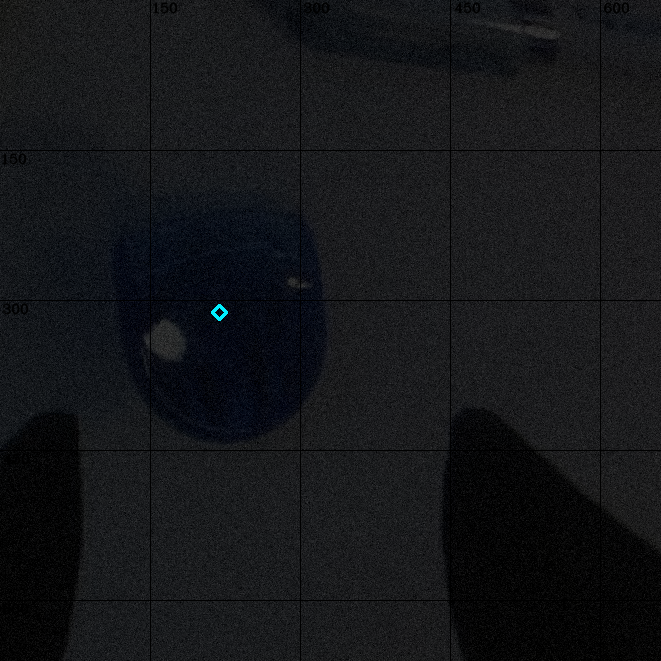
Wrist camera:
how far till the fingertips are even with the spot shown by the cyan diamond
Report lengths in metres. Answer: 0.043 m forward.
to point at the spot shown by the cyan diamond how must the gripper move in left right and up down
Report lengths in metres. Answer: 0.008 m to the left and 0.003 m up, roughly.
